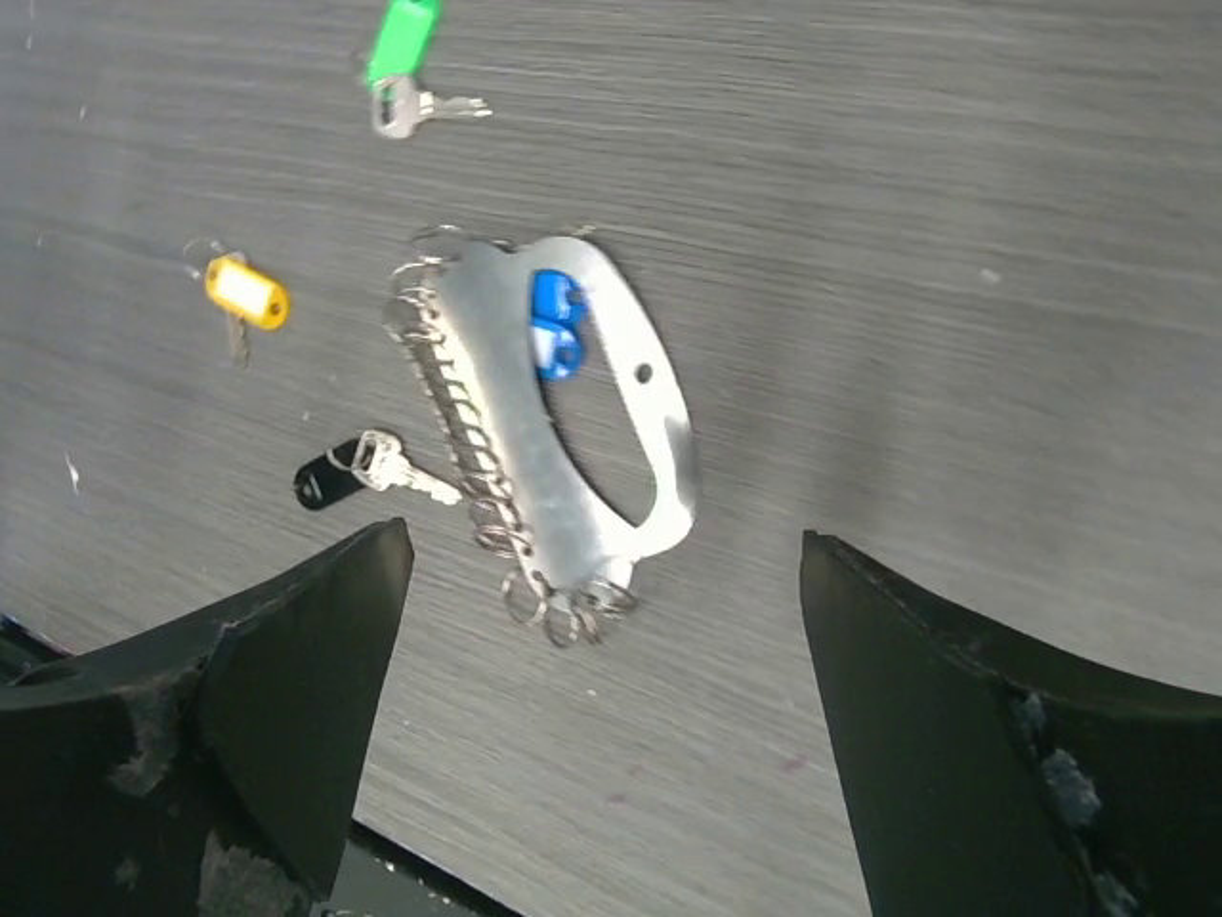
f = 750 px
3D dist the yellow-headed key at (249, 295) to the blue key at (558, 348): 15.7 centimeters
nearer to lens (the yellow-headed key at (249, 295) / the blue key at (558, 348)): The blue key
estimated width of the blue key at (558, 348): 2.0 centimeters
